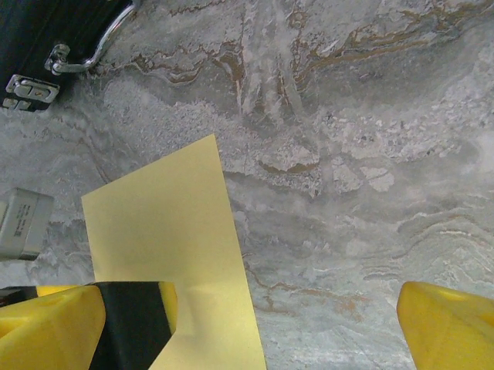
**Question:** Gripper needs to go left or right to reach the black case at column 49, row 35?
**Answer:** For the black case at column 49, row 35, it's left.

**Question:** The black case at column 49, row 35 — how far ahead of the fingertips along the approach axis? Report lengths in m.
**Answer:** About 0.215 m, forward only.

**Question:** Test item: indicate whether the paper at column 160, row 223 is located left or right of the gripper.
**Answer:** Pretty sure it's left.

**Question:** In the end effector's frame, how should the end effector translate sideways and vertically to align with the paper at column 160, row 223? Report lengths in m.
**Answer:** The gripper should go 0.074 m left and 0.064 m down.

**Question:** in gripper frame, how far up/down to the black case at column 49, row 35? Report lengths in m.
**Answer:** It's 0.080 m up.

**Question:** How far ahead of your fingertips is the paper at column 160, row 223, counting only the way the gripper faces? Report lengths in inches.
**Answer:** 5.7 in forward.

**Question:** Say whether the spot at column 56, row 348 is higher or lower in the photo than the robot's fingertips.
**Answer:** In the photo, the spot at column 56, row 348 appears lower than the robot's fingertips.

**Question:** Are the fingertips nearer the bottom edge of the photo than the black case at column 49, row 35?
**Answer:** Yes.

